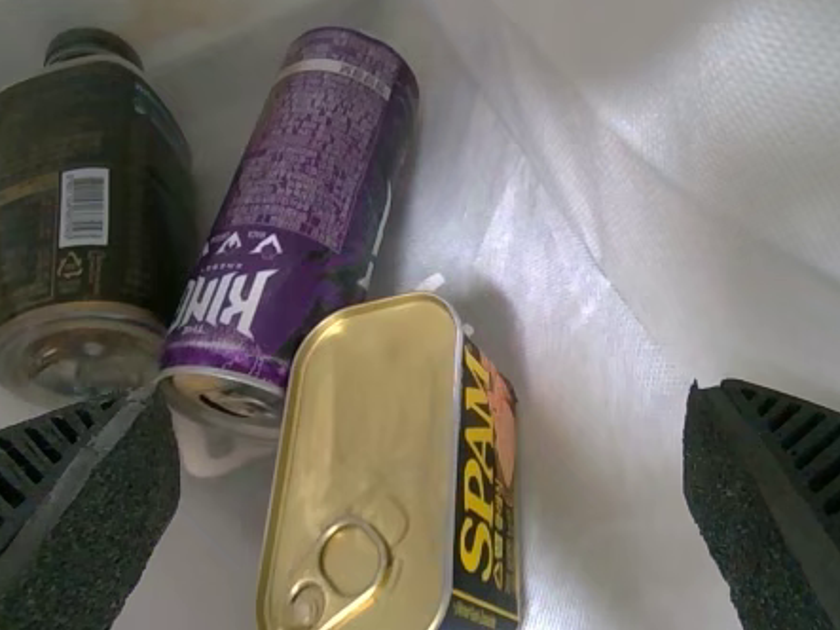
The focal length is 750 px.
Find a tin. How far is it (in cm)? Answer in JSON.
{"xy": [389, 560], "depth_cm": 18.6}
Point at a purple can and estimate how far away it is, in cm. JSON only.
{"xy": [287, 257], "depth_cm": 23.6}
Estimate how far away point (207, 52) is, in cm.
35.9
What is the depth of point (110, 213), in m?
0.251
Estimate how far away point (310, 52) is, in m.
0.280
